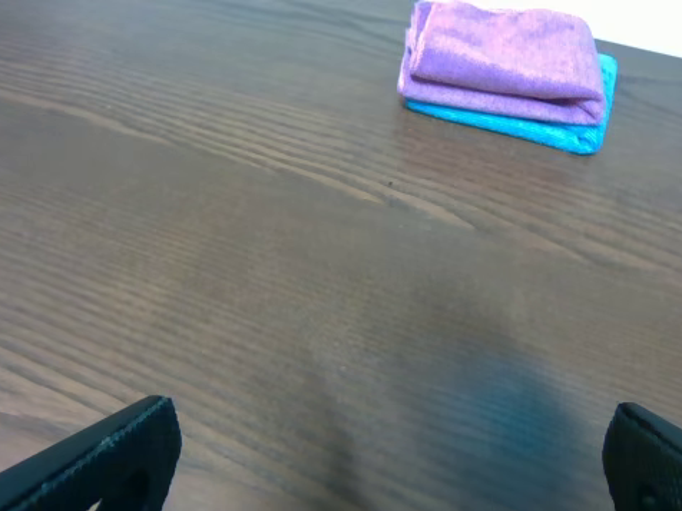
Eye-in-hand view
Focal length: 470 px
> Is the blue cloth at (575, 138) positioned to the left or right of the gripper in this frame?
Right.
> How far in front of the end effector tip, along its axis, is the purple cloth at (505, 63)?
11.5 inches.
> Relative to the gripper, is the purple cloth at (505, 63) on the left? Yes or no?
No.
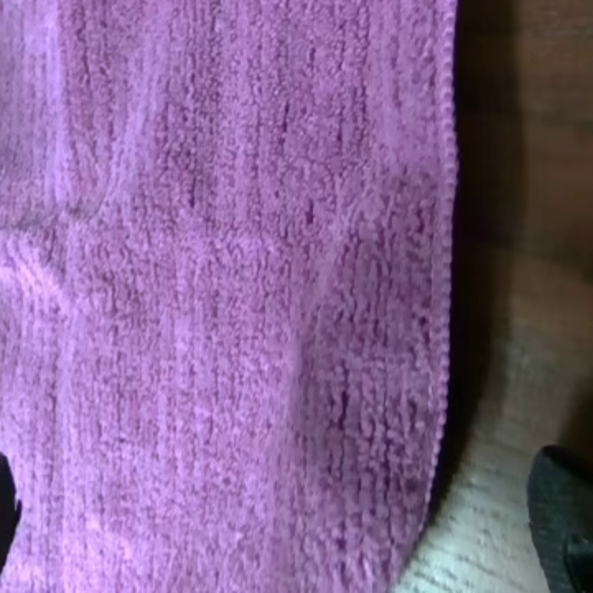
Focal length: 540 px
> Is the purple cloth at (165, 163) positioned to the left or right of the gripper in this frame?
Left.
> How far in front of the end effector tip, along its axis, is the purple cloth at (165, 163)?
3.5 inches.
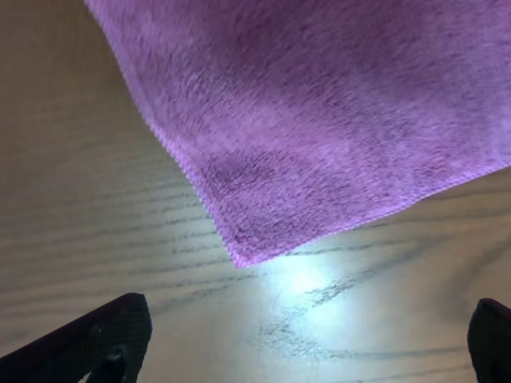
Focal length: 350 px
> Is the purple cloth at (331, 104) positioned to the left or right of the gripper in this frame?
Right.
> How far in front of the end effector tip, along its axis, is the purple cloth at (331, 104)?
3.0 inches.
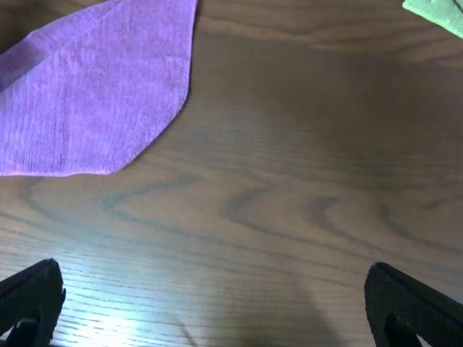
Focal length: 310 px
> Is the cloth at (92, 77) positioned to the left or right of the gripper in this frame?
Left.
> How far in front of the end effector tip, along its axis, is the cloth at (92, 77)?
12.2 inches.
